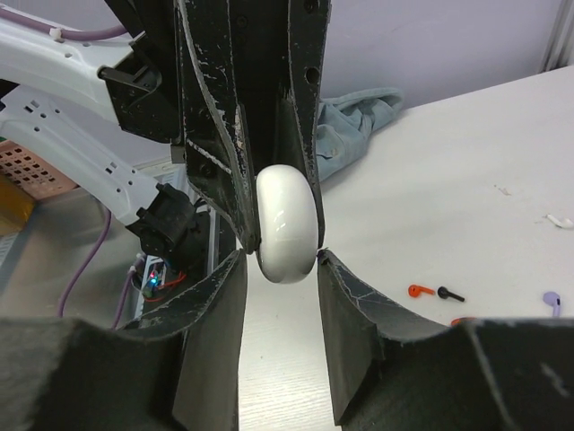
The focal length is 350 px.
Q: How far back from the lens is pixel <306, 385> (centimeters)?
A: 42.3 centimeters, roughly.
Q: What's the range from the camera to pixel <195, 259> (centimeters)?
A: Its depth is about 56.1 centimeters.
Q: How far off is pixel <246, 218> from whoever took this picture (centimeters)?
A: Pixel <246, 218> sits about 14.0 centimeters away.
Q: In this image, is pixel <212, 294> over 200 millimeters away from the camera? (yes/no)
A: no
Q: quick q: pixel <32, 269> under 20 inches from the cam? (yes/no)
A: no
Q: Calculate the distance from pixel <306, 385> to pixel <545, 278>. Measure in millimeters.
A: That's roughly 326 millimeters.
